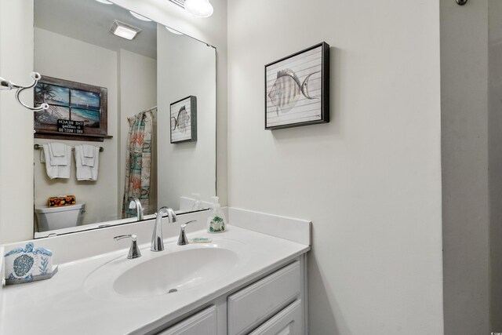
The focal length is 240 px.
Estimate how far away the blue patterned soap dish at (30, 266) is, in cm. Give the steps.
Opposite edges: (4, 266), (58, 266)
Actual size ≈ 16.8 cm
Size in the image = 58 - 4 = 54 px
Depth = focal length · actual size / size in the image = 240 · 16.8 / 54 = 74.7 cm
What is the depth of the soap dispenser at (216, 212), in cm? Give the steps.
Opposite edges: (216, 196), (216, 233)
Actual size ≈ 20.1 cm
Size in the image = 233 - 196 = 37 px
Depth = focal length · actual size / size in the image = 240 · 20.1 / 37 = 130.4 cm
